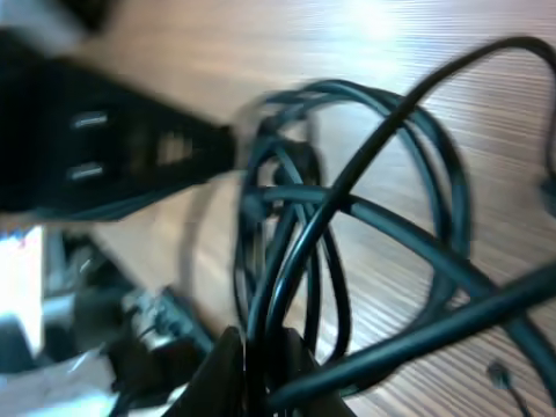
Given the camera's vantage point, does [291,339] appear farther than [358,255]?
No

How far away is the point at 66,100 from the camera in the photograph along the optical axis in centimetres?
13.9

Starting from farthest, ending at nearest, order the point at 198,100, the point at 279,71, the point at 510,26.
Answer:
the point at 198,100 → the point at 279,71 → the point at 510,26

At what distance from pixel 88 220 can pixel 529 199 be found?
0.272m

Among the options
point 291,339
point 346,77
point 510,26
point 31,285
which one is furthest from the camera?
point 31,285

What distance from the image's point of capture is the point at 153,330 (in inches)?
24.19

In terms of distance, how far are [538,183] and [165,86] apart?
20.72 inches

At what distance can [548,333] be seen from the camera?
0.259 meters

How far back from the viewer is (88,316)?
252.6cm

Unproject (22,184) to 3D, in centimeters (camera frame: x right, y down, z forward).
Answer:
(-9.5, -0.9, 13.5)

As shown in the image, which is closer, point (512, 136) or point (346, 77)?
point (512, 136)

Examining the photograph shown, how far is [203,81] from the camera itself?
1.712ft

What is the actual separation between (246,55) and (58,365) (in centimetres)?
41.8

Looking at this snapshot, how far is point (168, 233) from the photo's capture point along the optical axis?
62.7cm

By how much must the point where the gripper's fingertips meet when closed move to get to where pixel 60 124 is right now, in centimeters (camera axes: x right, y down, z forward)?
(-7.8, -6.7, 4.4)

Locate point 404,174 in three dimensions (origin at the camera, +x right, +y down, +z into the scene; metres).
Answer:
(0.107, -0.029, 0.322)

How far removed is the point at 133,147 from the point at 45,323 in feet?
8.720

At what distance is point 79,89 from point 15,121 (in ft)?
0.083

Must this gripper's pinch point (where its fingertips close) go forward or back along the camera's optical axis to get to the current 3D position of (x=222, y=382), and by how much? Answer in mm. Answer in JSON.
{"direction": "back", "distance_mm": 30}

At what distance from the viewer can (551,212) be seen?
25.2 cm

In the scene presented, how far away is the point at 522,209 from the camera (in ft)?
0.864

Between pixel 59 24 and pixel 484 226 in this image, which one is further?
pixel 484 226

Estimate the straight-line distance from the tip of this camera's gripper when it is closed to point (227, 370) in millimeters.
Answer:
27

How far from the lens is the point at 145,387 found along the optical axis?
429 mm

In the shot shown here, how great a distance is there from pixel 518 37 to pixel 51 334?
274.2 centimetres

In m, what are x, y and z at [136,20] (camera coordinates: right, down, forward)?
(-0.254, -0.336, 0.656)

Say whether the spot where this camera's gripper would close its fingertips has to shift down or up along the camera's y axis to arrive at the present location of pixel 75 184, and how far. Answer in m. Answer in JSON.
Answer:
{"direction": "up", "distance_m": 0.044}
